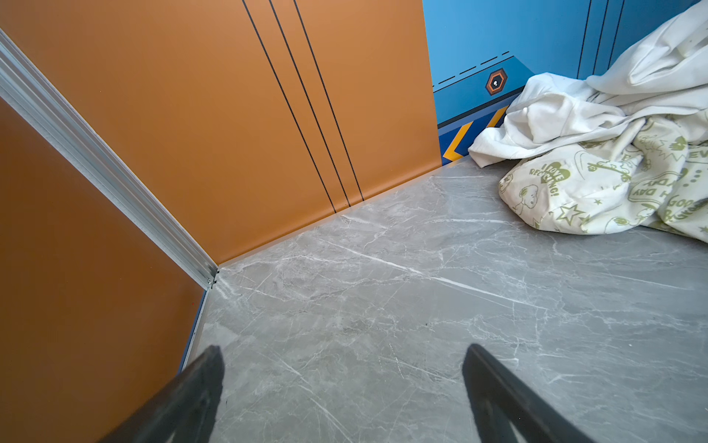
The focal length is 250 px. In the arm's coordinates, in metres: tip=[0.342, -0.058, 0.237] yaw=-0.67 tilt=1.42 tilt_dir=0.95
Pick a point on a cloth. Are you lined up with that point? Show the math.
Cloth: at (608, 137)
Going straight down, the gripper lands: below the image
Error right in the image ≈ 0.322 m
Error up in the image ≈ 0.265 m
Image right, in the arm's axes = (cos(yaw), sin(yaw)) = (cos(-0.67), sin(-0.67)) = (0.784, -0.621)
Image up, in the arm's axes = (-sin(yaw), cos(yaw)) = (0.621, 0.784)
Move = error right × image right + error up × image up = 0.322 × (0.784, -0.621) + 0.265 × (0.621, 0.784) = (0.417, 0.008) m
Target = tip + move = (0.342, -0.058) + (0.417, 0.008) = (0.759, -0.050) m
Distance to move = √(0.417² + 0.008²) = 0.417 m
Lined up (within 0.02 m)? 0.417 ≥ 0.02, so no
